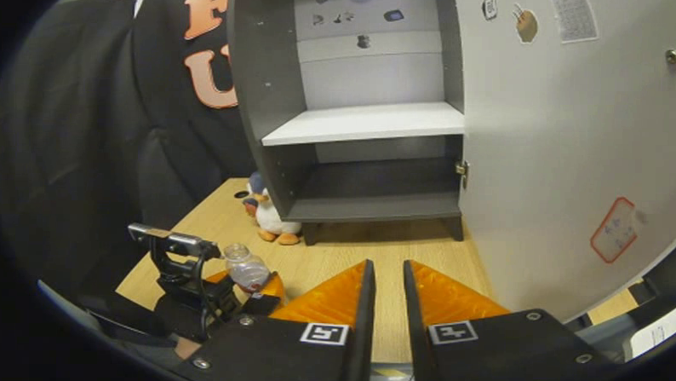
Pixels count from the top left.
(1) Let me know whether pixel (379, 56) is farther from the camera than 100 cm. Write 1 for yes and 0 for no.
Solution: 0
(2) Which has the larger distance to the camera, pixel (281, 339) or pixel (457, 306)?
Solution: Pixel (457, 306)
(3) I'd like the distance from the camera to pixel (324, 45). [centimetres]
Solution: 51.5 cm
